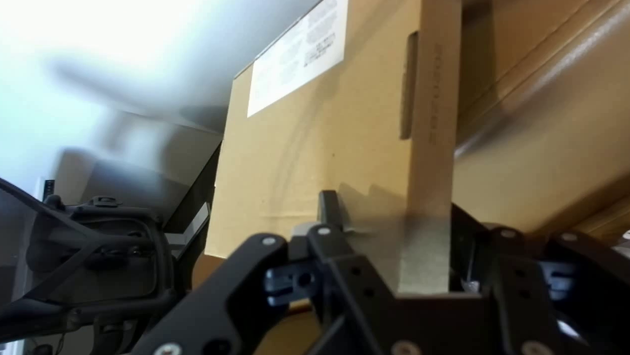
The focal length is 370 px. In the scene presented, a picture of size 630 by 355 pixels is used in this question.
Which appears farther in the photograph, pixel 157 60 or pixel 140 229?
pixel 157 60

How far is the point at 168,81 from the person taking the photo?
1.512 m

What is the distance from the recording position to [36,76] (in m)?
1.333

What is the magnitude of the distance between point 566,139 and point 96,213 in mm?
1220

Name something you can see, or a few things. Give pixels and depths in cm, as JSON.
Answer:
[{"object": "book", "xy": [315, 147], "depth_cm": 18.8}, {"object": "office chair", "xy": [131, 267], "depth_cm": 105.2}]

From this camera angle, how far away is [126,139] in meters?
1.710

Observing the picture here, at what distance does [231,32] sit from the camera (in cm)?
137.1

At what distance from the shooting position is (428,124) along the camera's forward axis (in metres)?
0.139

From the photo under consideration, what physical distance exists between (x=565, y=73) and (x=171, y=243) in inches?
81.33

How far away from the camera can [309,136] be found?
7.68 inches

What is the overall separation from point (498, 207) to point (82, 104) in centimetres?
165.4

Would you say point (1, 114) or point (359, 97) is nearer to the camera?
point (359, 97)

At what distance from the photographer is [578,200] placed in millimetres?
308

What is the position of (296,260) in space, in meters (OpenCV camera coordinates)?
(-0.006, 0.027, 0.118)

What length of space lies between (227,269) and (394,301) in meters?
0.047

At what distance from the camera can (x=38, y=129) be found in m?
1.524

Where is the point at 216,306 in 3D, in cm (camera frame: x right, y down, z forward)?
(-2.4, 3.1, 9.0)
